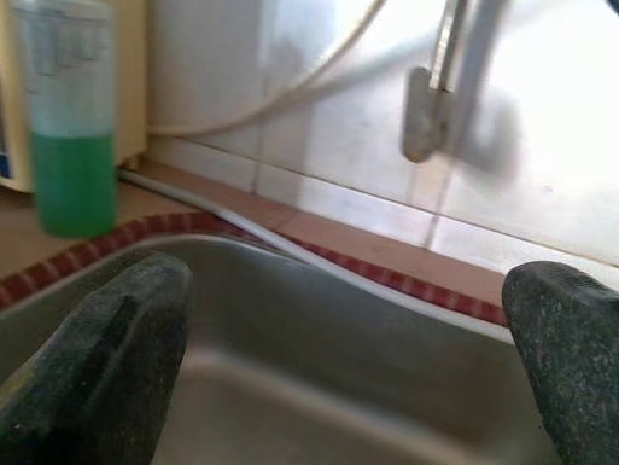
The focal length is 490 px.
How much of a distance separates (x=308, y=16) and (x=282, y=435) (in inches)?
14.66

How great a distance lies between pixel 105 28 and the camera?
329mm

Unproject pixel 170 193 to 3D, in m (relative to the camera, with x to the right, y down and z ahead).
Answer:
(-0.133, -0.037, 0.466)

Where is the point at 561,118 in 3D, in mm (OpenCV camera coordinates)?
(199, -89, 381)

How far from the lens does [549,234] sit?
0.413 m

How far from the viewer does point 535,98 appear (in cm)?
38.3

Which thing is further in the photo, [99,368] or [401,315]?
[401,315]

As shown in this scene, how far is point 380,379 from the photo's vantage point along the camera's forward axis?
1.379ft

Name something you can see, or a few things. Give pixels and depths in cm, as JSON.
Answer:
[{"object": "bare basin", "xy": [322, 445], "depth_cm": 42.7}, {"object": "tap nozzle", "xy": [422, 114], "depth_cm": 35.2}]

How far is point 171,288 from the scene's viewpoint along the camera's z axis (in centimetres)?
8.6

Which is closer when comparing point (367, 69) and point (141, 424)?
point (141, 424)

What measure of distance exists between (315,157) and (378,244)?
0.339 feet

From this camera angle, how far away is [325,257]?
41.8 cm

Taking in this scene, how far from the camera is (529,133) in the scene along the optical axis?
39.3 cm

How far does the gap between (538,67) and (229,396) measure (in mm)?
387

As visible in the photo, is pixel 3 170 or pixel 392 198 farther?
pixel 392 198

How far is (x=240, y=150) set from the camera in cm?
49.8

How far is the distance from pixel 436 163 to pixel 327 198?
110 mm
